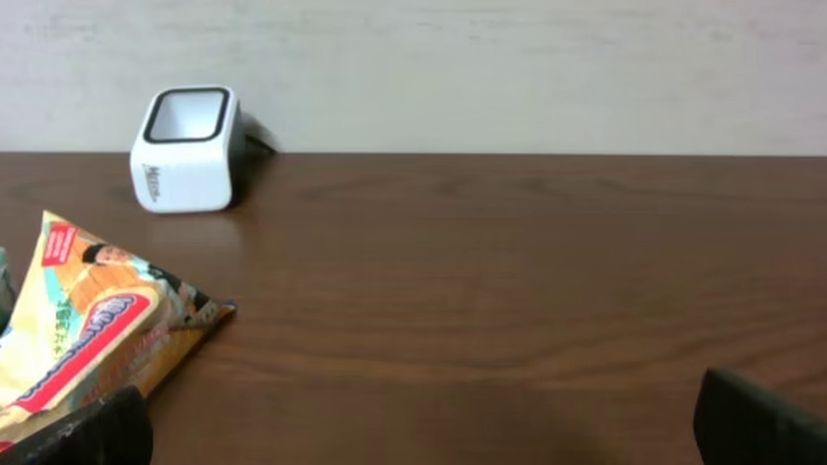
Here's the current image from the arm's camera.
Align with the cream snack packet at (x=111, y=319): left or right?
Left.
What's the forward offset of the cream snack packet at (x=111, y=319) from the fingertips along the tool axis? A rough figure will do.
17 centimeters.
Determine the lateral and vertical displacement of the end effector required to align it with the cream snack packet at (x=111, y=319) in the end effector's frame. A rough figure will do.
Left: 16 centimeters and down: 9 centimeters.
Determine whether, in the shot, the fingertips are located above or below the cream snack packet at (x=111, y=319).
Below.
